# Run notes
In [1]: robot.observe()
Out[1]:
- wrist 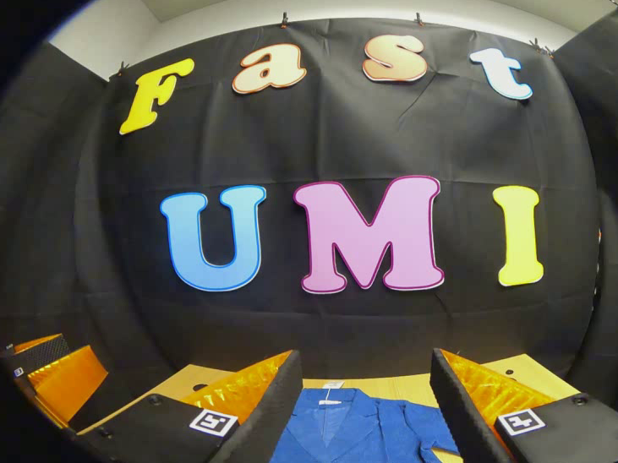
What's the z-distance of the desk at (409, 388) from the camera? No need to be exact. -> approx. 0.57 m
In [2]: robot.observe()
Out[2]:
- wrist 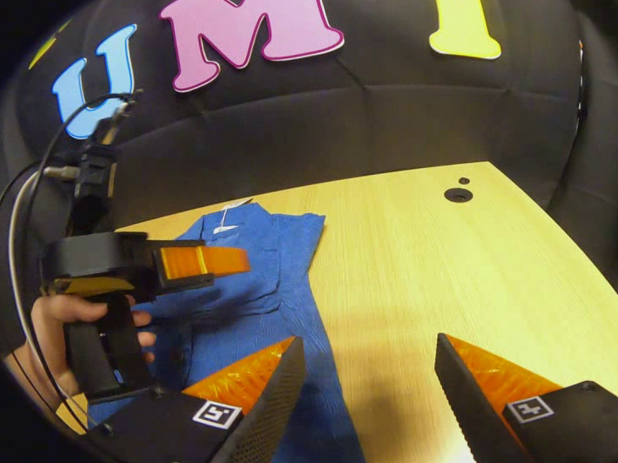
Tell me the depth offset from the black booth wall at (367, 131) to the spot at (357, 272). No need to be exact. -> approx. -0.17 m
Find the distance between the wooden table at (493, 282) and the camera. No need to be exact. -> approx. 0.28 m
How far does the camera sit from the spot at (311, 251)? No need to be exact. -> approx. 0.40 m
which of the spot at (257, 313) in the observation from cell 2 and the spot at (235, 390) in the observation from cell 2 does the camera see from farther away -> the spot at (257, 313) in the observation from cell 2
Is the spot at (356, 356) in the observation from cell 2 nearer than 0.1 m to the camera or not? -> no
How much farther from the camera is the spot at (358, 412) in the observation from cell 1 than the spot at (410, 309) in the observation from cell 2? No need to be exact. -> 0.18 m
